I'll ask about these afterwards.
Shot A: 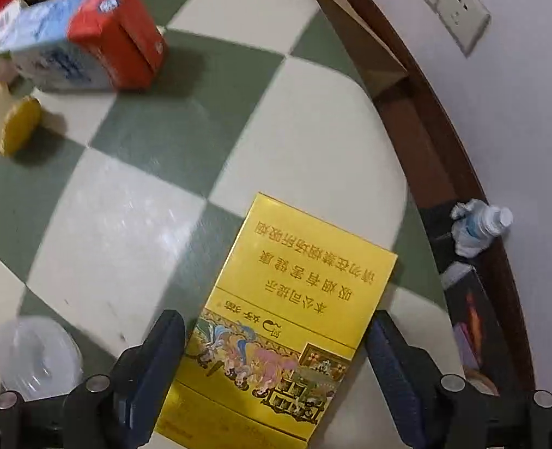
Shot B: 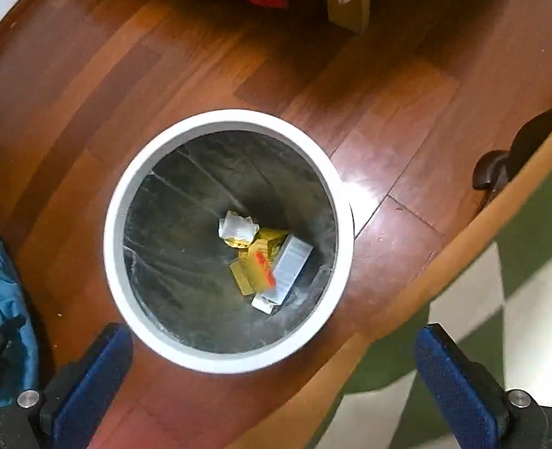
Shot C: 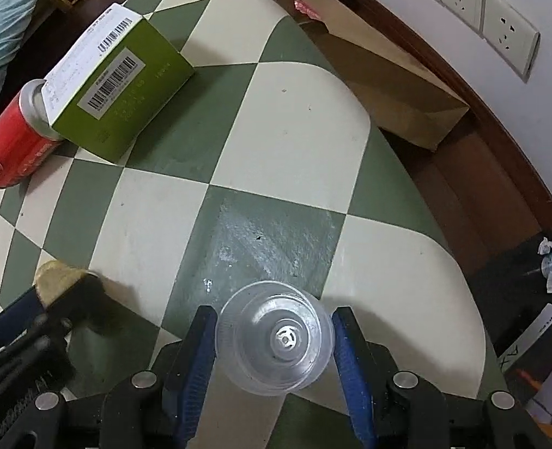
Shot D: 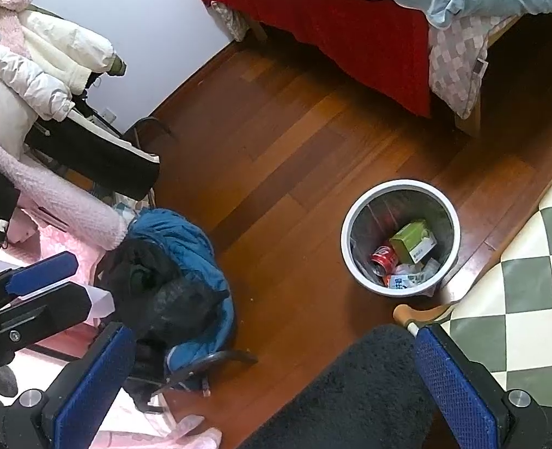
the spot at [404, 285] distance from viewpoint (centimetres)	76
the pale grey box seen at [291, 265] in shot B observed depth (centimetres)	49
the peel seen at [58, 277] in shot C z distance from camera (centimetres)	17
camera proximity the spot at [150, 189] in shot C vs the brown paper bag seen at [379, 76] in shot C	spot at [150, 189] in shot C
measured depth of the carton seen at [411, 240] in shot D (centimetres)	73
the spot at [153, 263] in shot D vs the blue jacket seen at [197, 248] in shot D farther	blue jacket seen at [197, 248] in shot D
